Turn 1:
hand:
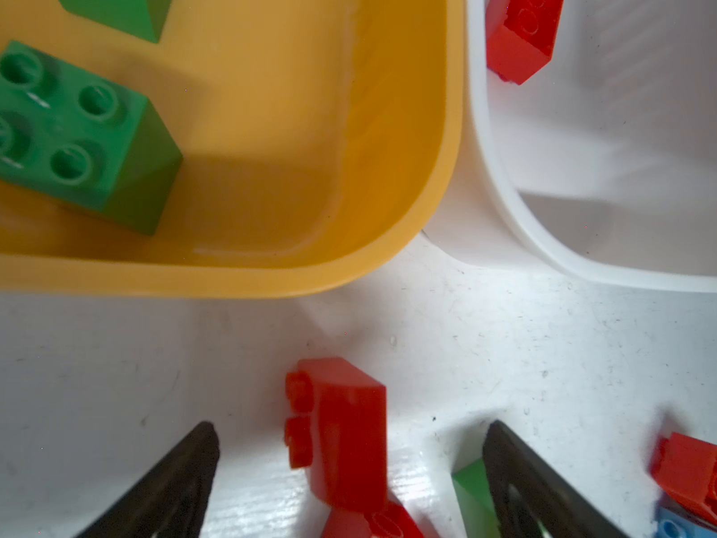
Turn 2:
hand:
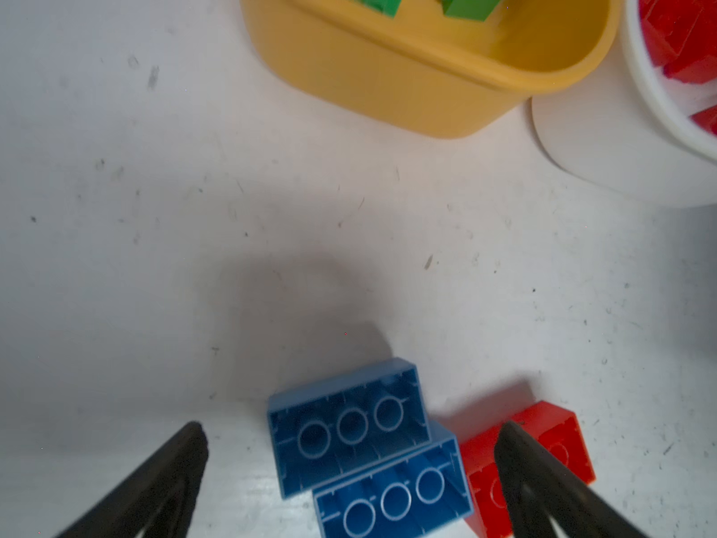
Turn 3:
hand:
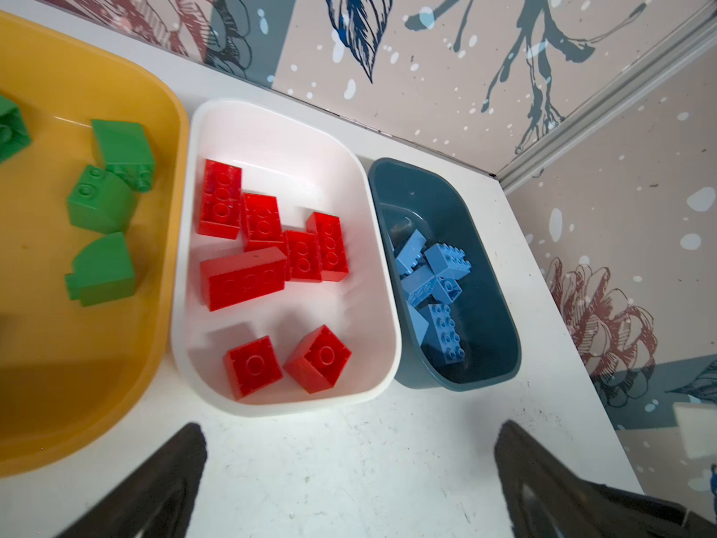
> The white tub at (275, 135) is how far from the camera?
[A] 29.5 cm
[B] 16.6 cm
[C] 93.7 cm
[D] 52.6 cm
A
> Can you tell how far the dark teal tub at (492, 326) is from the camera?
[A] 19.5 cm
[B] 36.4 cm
B
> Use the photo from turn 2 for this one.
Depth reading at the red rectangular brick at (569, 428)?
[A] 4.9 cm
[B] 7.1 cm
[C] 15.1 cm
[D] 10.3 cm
C
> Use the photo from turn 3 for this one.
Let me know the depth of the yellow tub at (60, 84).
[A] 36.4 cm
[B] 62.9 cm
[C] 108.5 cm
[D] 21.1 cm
D
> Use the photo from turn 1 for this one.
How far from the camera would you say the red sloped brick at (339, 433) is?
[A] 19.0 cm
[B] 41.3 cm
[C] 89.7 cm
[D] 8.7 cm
D
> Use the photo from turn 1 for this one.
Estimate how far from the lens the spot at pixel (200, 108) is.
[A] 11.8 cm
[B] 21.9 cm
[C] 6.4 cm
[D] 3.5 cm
A
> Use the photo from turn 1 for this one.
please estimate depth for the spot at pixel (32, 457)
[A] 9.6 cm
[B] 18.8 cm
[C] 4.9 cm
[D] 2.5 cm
A
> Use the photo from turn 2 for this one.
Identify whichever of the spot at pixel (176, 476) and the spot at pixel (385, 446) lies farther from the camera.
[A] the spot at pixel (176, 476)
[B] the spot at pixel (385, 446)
B
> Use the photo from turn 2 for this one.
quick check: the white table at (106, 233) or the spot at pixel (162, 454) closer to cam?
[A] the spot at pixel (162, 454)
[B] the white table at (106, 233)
A
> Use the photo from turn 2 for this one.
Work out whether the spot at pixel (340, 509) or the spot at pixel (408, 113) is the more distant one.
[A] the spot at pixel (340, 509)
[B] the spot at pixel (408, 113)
B
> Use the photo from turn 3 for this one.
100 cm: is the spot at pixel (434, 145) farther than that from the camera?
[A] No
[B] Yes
A
